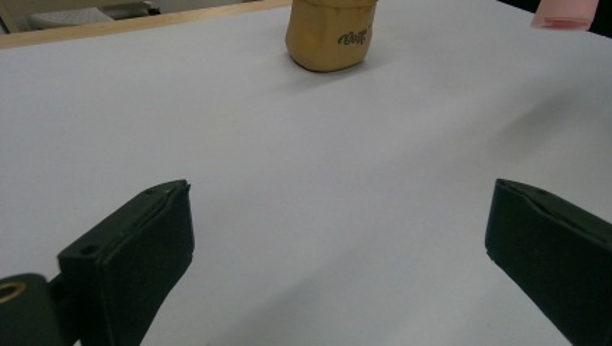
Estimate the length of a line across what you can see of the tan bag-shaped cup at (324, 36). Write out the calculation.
Real size ~ 8.2 cm
Endpoints: (286, 36), (371, 36)
Apparent size = 371 - 286 = 85 px
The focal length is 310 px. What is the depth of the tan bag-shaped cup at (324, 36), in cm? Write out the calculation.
Distance from the camera = focal length * real size / apparent size = 310 * 8.2 / 85 = 29.9 cm
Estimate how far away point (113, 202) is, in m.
0.177
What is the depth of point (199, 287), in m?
0.147
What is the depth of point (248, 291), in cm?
14.8
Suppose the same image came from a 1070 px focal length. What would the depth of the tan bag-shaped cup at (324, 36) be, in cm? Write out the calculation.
Distance from the camera = focal length * real size / apparent size = 1070 * 8.2 / 85 = 103.2 cm
